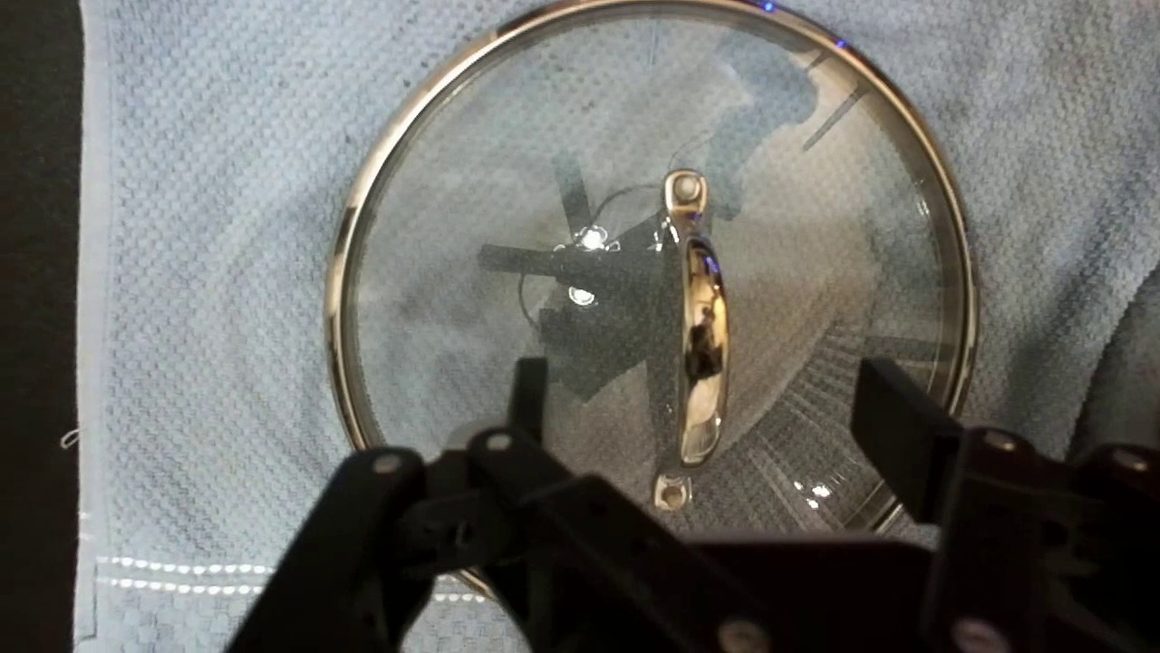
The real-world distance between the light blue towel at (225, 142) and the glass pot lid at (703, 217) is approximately eighteen centimetres.
